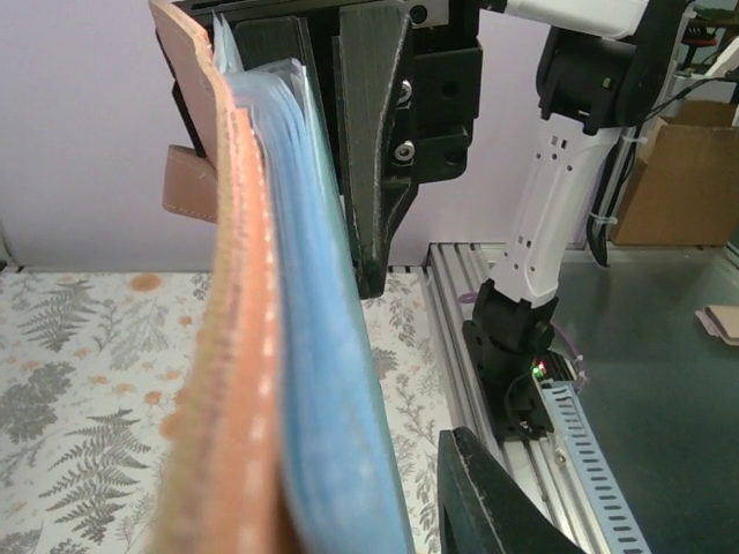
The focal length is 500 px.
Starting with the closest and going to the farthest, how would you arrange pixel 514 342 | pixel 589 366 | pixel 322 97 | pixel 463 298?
pixel 322 97, pixel 514 342, pixel 589 366, pixel 463 298

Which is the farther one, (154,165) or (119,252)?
(119,252)

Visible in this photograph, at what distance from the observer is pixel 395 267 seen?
870 millimetres

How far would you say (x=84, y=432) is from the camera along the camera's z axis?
561mm

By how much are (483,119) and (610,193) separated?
255 mm

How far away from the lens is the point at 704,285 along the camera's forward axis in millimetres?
826

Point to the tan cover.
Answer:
[225,346]

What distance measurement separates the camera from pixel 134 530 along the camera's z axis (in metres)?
0.477

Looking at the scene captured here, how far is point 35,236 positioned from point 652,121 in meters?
1.013

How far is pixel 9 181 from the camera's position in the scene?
0.774 metres

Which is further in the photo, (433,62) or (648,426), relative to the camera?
(648,426)

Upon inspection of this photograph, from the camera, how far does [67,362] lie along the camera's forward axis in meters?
0.643

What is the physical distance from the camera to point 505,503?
0.207 ft

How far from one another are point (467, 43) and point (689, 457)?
590mm

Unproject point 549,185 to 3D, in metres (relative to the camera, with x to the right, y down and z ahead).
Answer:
(0.171, -0.087, 0.469)

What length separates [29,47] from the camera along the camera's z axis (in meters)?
0.667

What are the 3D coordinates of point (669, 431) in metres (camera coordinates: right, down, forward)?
(0.360, 0.185, 0.586)

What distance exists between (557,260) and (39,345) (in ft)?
2.157
